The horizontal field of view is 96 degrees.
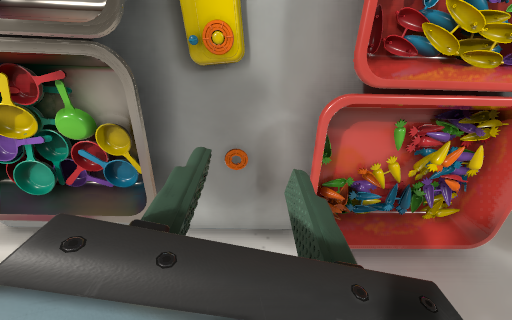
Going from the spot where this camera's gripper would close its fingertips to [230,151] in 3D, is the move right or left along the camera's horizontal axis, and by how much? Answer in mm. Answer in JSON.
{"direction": "left", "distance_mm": 29}

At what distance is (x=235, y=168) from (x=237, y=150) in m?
0.027

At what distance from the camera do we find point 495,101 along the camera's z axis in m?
0.227

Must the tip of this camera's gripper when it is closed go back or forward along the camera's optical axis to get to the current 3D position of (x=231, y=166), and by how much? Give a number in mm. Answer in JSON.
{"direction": "forward", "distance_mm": 161}

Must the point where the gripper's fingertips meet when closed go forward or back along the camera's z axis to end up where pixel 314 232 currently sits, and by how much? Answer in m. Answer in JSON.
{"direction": "back", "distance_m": 0.053}

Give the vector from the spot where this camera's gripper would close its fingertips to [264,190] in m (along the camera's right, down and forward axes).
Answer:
(0.016, 0.036, 0.182)

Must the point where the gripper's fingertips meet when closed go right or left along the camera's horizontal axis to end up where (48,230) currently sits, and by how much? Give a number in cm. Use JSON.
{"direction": "left", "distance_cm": 4.4}

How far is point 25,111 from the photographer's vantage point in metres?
0.251

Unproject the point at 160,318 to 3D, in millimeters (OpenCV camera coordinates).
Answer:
(-18, 30, 43)

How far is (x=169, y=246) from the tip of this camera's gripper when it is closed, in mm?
97

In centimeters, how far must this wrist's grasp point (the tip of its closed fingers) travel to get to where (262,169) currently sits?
16.7

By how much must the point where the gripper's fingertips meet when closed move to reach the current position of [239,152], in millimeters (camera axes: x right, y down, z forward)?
(-18, -18, 152)

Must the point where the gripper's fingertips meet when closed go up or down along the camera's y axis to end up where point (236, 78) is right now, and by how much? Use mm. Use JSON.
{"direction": "up", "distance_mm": 102}

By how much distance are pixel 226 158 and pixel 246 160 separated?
27mm

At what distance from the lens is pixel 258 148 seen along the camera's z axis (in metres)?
0.305

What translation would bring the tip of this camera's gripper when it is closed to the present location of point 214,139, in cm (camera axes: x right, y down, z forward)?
(-5.0, -3.4, 14.6)

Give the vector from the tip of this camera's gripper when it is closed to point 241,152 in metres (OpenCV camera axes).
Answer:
(-0.015, -0.018, 0.151)

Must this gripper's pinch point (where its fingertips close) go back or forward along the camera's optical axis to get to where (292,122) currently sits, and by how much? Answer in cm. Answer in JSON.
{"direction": "forward", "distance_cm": 13.8}

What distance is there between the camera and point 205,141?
0.299 metres

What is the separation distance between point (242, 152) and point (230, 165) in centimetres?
2.6
